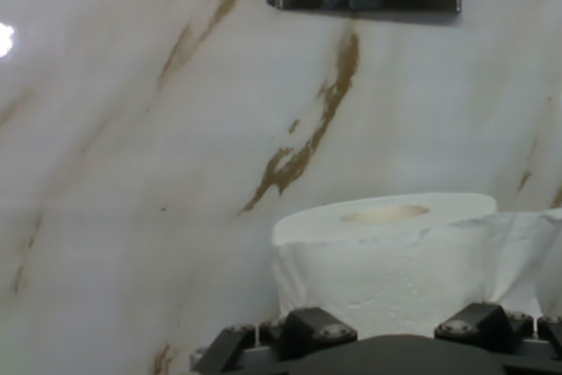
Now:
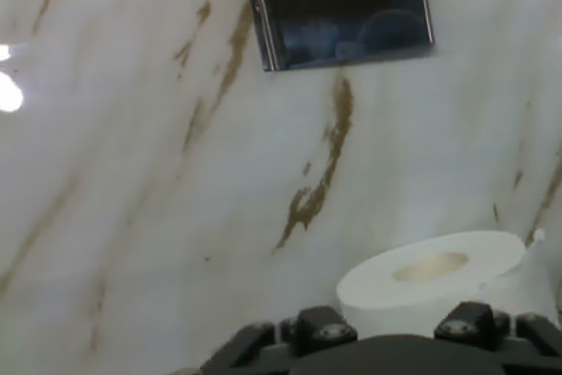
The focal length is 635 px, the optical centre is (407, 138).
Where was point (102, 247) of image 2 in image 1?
[44, 172]
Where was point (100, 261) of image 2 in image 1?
[39, 188]
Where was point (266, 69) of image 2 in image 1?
[270, 5]
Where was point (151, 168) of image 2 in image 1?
[118, 92]
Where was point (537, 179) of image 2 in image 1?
[546, 183]
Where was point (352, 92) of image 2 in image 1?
[359, 49]
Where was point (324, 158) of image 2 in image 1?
[315, 118]
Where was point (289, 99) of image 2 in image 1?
[288, 44]
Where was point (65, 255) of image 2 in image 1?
[0, 174]
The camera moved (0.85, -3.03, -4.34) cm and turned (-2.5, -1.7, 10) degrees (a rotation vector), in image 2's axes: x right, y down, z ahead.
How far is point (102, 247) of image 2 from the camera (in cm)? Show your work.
Match in image 1: (44, 172)
Lens distortion: small
Without the rotation = (44, 172) rotated by (2.5, 1.7, -10) degrees = (78, 204)
Shift in y = 204 − 247 = -43 px
Pixels from centre = 204 − 138 = 66 px
Depth = (focal length × move down − pixels from centre × move ahead) / shift = (635 × (-3.03) − 66 × (-4.34)) / (-43) = (-1924.05 − (-286.44)) / (-43) = -1637.61 / (-43) = 38.1 cm
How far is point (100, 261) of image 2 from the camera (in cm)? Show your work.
Match in image 1: (39, 188)
Lens distortion: small
Without the rotation = (39, 188) rotated by (2.5, 1.7, -10) degrees = (77, 220)
Shift in y = 220 − 261 = -41 px
Pixels from centre = 220 − 138 = 82 px
Depth = (focal length × move down − pixels from centre × move ahead) / shift = (635 × (-3.03) − 82 × (-4.34)) / (-41) = (-1924.05 − (-355.88)) / (-41) = -1568.17 / (-41) = 38.2 cm
